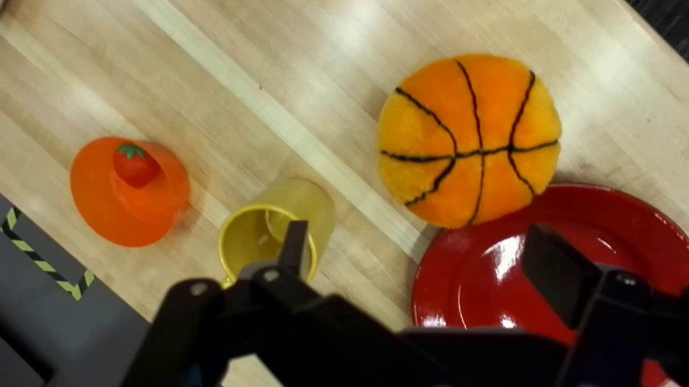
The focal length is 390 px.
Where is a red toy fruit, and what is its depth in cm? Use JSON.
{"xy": [137, 166], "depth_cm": 39.1}
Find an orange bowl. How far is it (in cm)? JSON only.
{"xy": [102, 199], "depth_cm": 43.1}
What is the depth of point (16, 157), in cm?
46.4
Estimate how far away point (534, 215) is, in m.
0.367
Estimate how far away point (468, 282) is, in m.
0.400
